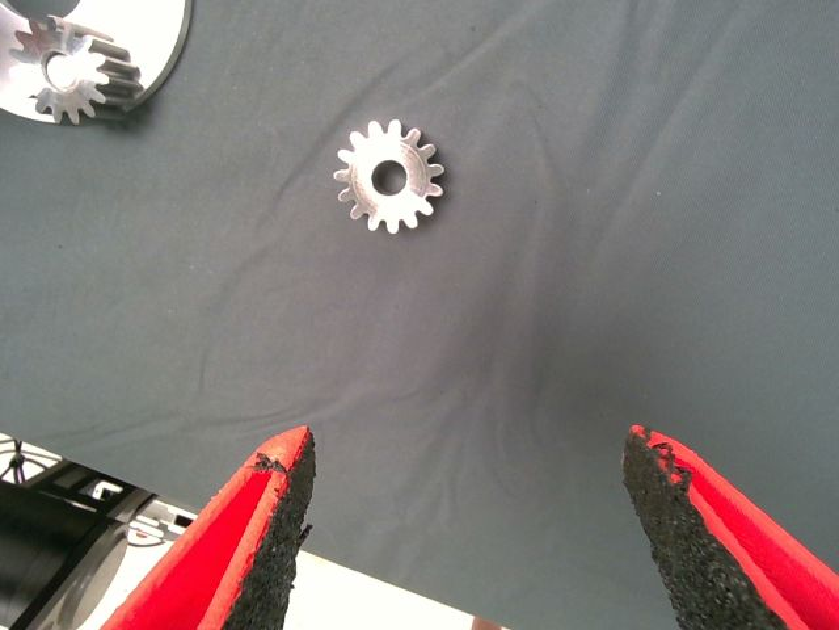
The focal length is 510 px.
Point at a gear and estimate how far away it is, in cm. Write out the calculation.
Position in the image: (383, 147)
Edge pixels: (353, 134), (417, 211)
Size in the image = √((417 − 353)² + (211 − 134)²) = 100 px
Real size ≈ 4.8 cm
Depth = focal length × real size ÷ size in the image = 510 × 4.8 ÷ 100 = 24.5 cm
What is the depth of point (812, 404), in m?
0.281
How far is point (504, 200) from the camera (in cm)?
25.4
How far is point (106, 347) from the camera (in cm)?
28.8
